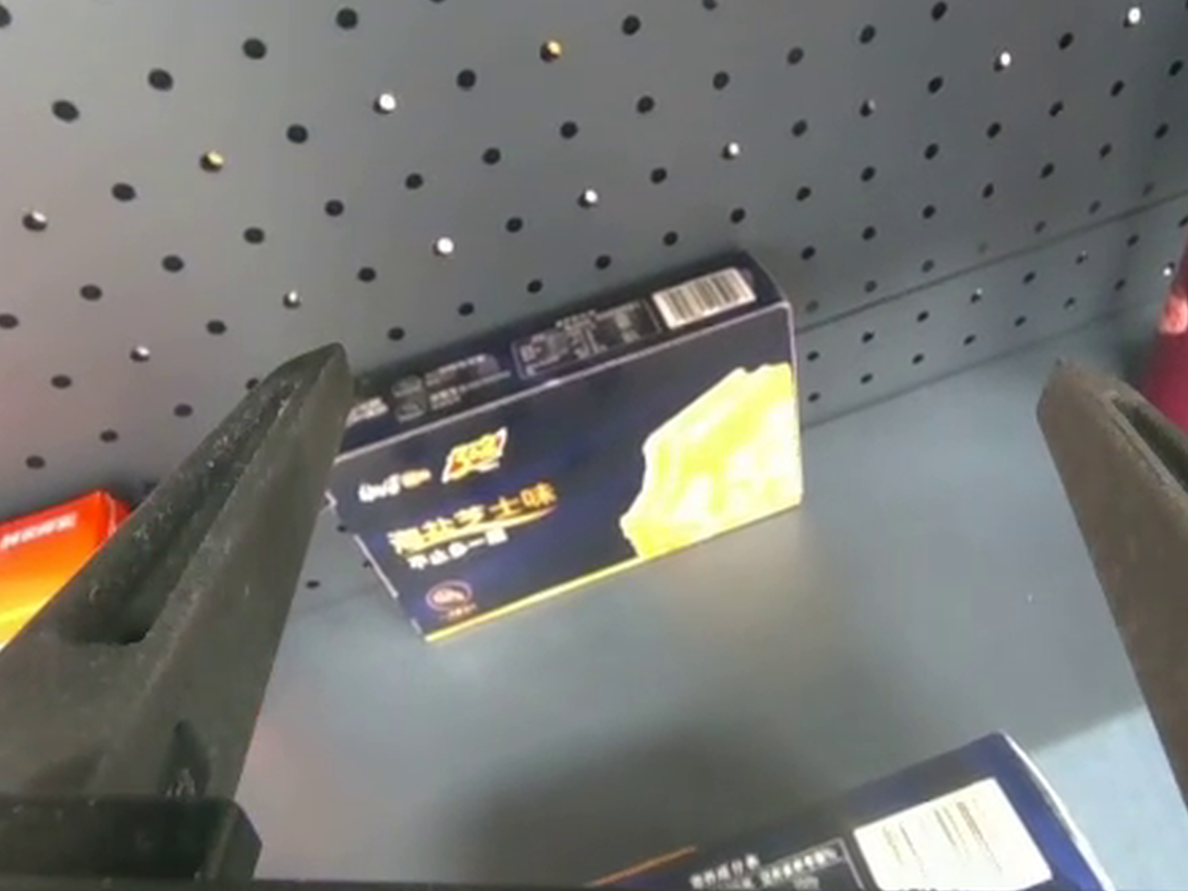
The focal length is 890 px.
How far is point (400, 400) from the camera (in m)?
0.303
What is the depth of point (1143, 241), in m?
0.396
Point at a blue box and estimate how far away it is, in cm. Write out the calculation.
Location: (576, 441)
Endpoints: (348, 527), (792, 365)
Size in pixels = √((792 − 348)² + (527 − 365)²) = 473 px
Actual size ≈ 16.8 cm
Distance = focal length × actual size ÷ size in pixels = 890 × 16.8 ÷ 473 = 31.6 cm
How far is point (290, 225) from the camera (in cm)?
28.5
